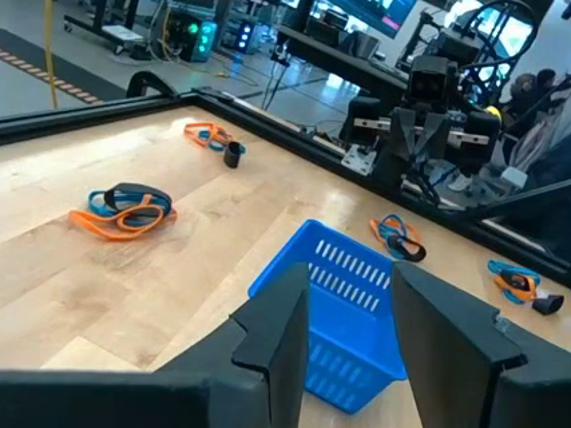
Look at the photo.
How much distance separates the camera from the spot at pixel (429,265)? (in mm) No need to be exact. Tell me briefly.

The depth of the spot at pixel (429,265) is 552mm.

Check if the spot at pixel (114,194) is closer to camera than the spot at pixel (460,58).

Yes

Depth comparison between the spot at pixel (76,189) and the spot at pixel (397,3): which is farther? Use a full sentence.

Between the spot at pixel (76,189) and the spot at pixel (397,3), the object deeper in the scene is the spot at pixel (397,3).

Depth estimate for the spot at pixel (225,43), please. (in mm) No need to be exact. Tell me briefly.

The spot at pixel (225,43) is at a depth of 3656mm.

